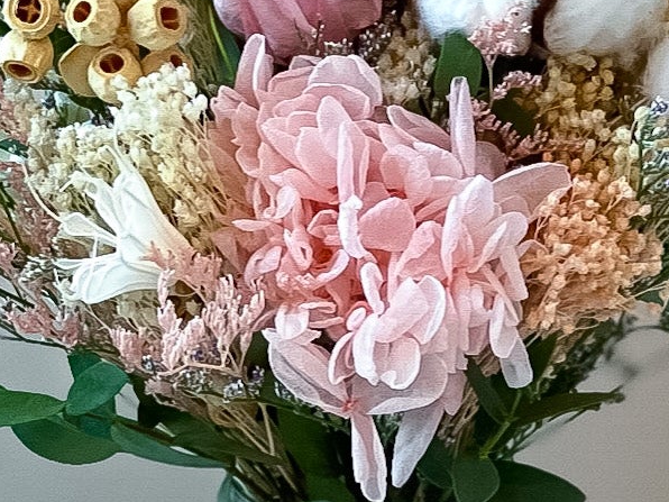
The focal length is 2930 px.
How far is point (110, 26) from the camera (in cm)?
65.0
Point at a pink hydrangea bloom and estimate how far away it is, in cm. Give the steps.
Location: (376, 244)
Opposite edges: (254, 37), (441, 419)
Apparent size = sqrt((441 - 254)^2 + (419 - 37)^2) = 425 px
Actual size: about 9.1 cm
Depth = focal length * actual size / apparent size = 2930 * 9.1 / 425 = 62.7 cm
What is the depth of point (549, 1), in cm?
65.3
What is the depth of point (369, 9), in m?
0.665
